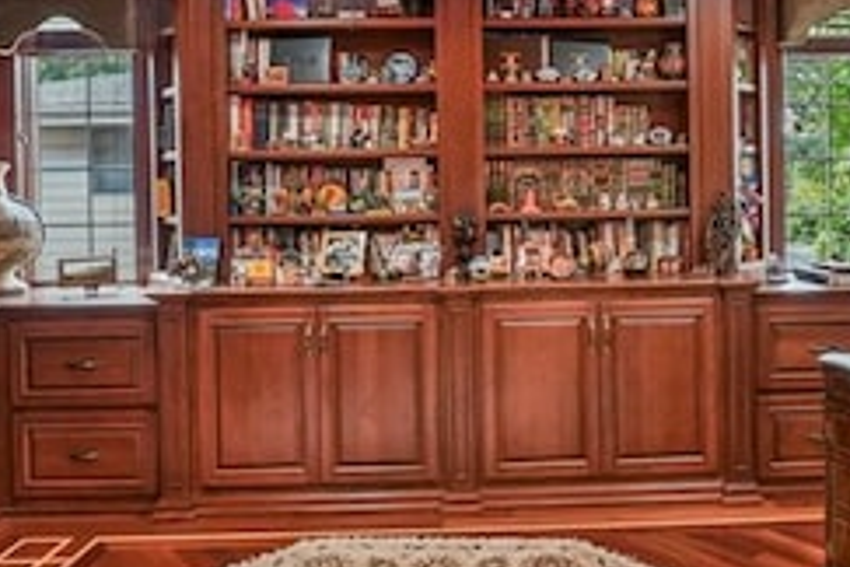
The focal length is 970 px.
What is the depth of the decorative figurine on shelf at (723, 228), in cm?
417.6
